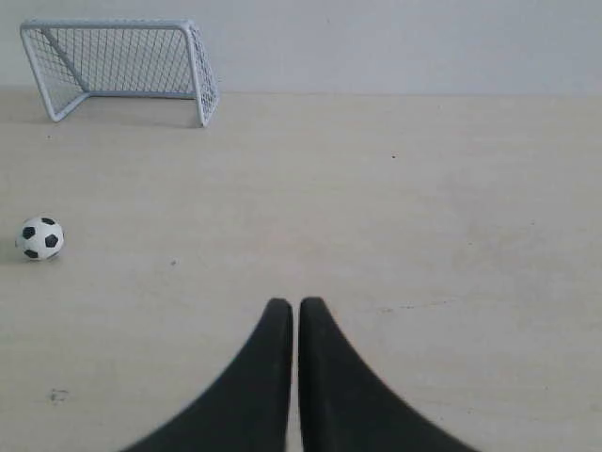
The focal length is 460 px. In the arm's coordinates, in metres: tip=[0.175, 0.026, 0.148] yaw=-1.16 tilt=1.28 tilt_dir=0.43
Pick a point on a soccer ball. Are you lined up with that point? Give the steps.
Soccer ball: pixel (40, 238)
Where the gripper would land if lowered straight down: below the image
Error right in the image ≈ -0.213 m
Error up in the image ≈ 0.210 m
Image right, in the arm's axes = (cos(yaw), sin(yaw)) = (cos(-1.16), sin(-1.16)) = (0.399, -0.917)
Image up, in the arm's axes = (-sin(yaw), cos(yaw)) = (0.917, 0.399)
Move = error right × image right + error up × image up = -0.213 × (0.399, -0.917) + 0.210 × (0.917, 0.399) = (0.108, 0.279) m
New position = tip + move = (0.175, 0.026) + (0.108, 0.279) = (0.283, 0.305) m
Distance to move = √(0.108² + 0.279²) = 0.299 m
Lined up (within 0.02 m)? 0.299 ≥ 0.02, so no
